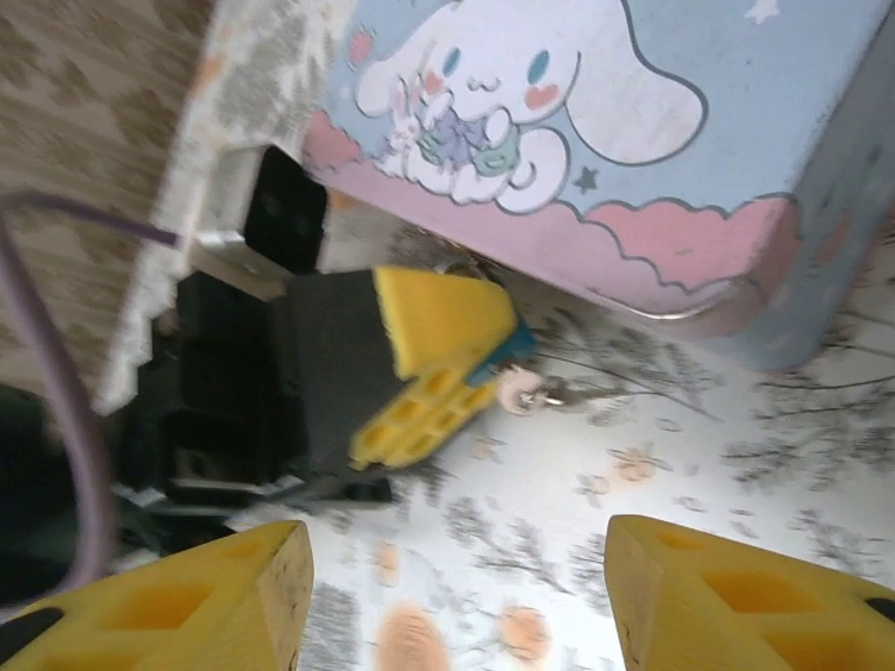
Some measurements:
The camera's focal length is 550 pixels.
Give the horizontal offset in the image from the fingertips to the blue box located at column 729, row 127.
The lateral shift required before the jaws line up with the blue box located at column 729, row 127 is 48 mm to the right.
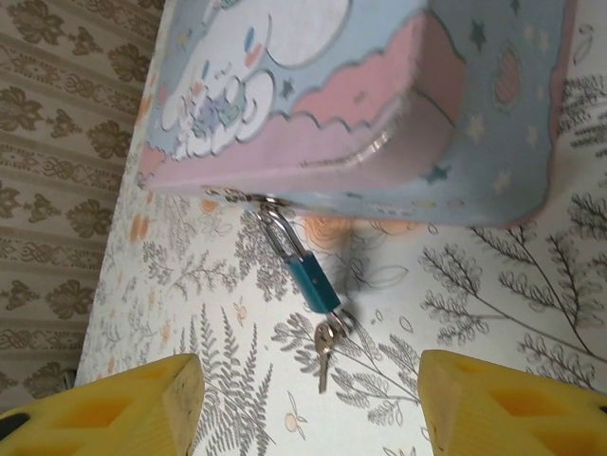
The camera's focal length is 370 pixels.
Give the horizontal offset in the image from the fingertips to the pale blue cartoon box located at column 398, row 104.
The lateral shift required before the jaws line up with the pale blue cartoon box located at column 398, row 104 is 15 mm to the right.
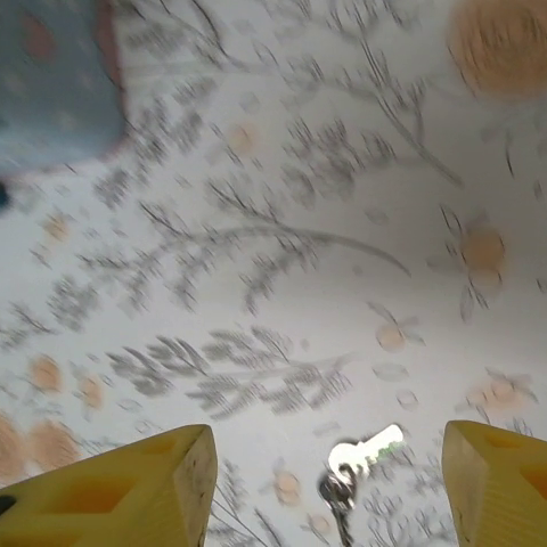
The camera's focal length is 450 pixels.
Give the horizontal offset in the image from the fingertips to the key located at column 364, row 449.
The lateral shift required before the jaws line up with the key located at column 364, row 449 is 14 mm to the right.
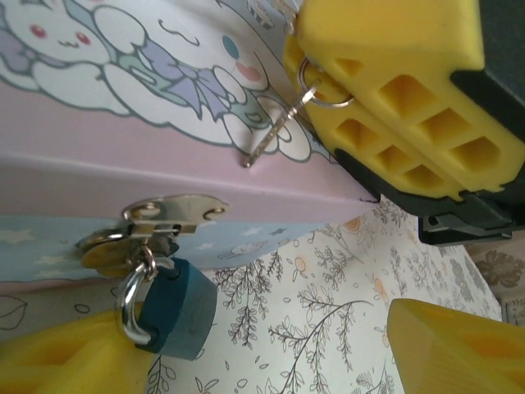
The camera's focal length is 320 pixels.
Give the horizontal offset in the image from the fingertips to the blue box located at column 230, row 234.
The lateral shift required before the jaws line up with the blue box located at column 230, row 234 is 13 mm to the left.
